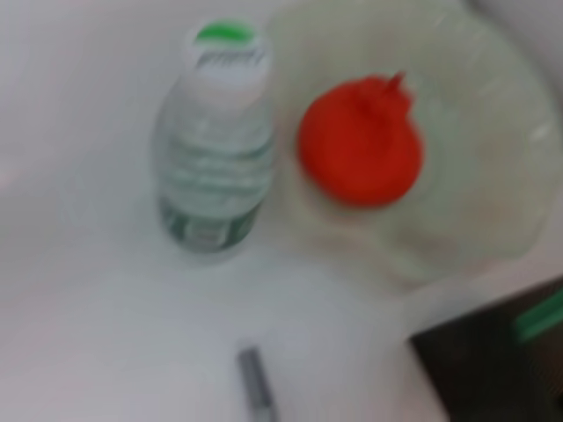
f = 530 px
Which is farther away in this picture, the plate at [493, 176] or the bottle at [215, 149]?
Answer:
The plate is more distant.
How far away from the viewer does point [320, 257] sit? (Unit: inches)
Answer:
Point [320, 257] sits about 13.9 inches away.
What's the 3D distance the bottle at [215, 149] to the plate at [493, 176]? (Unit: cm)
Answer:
About 23.6 centimetres apart.
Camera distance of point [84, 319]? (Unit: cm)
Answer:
31.1 centimetres, roughly.
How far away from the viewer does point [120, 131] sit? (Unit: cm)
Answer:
I'd estimate 36.2 centimetres.
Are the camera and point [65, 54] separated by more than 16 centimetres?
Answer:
yes
